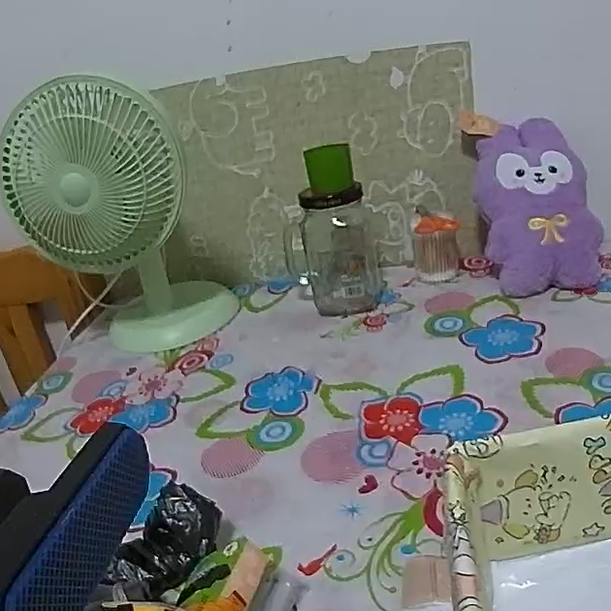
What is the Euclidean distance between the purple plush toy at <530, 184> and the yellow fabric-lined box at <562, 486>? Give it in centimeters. Roughly 43.3 centimeters.
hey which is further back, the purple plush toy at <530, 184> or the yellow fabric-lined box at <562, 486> Looks like the purple plush toy.
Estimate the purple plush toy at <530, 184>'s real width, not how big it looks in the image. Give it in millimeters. I'd put it at 120 millimeters.
